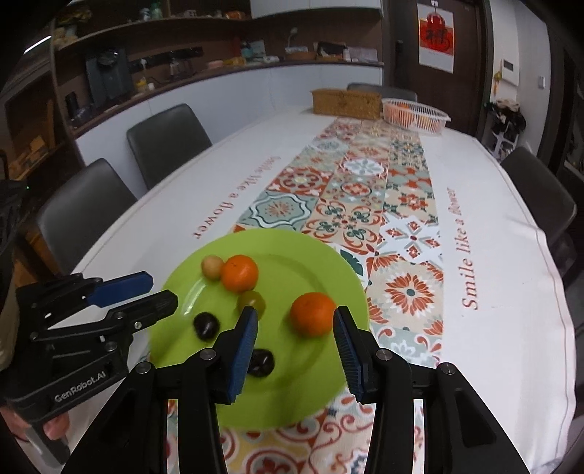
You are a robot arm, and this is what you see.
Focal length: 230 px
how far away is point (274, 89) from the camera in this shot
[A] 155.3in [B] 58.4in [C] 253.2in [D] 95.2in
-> B
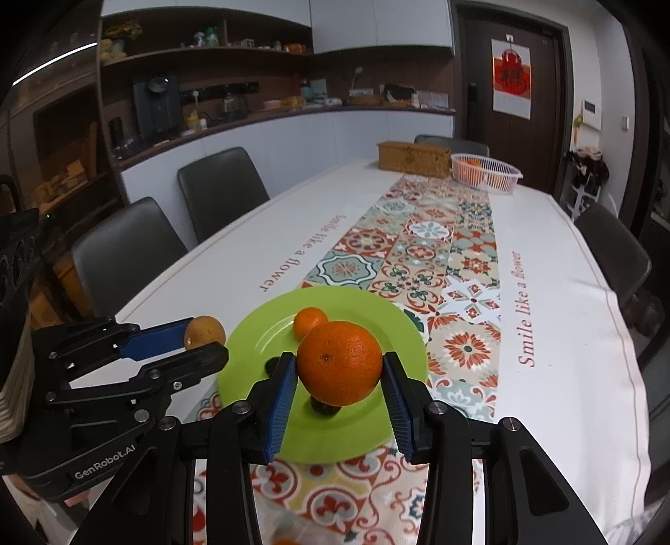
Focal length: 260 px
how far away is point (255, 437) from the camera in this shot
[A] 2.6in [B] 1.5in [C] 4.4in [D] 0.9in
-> A
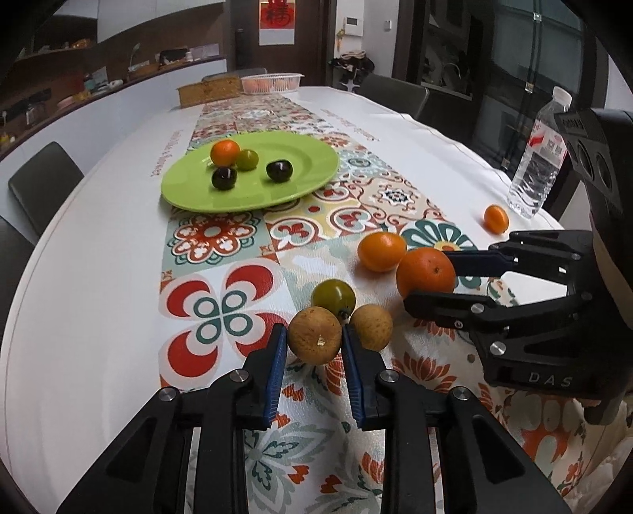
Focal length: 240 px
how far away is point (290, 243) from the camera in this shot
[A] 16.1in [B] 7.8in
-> B
